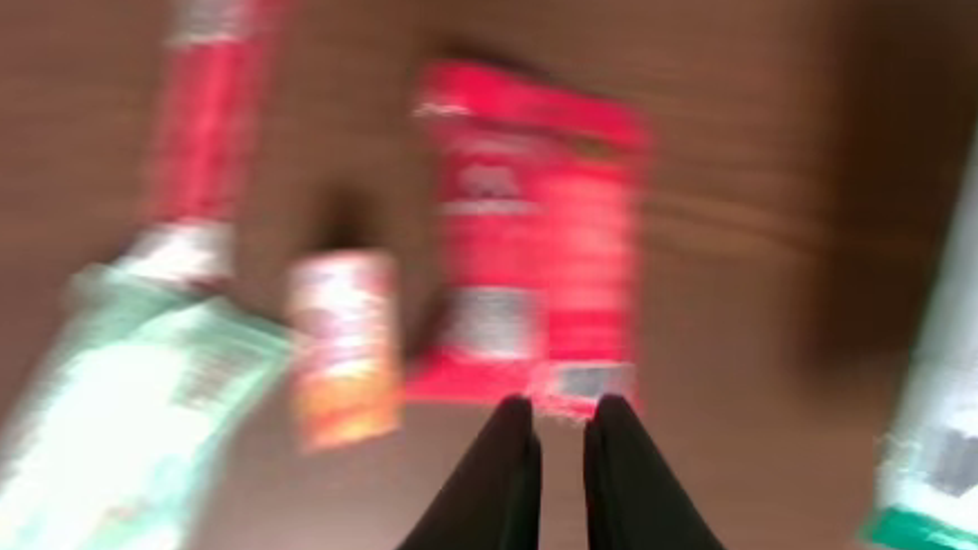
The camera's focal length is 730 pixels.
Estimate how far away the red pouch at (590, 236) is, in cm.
36.7
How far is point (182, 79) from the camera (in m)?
0.336
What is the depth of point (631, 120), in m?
0.394
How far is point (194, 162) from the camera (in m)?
0.322
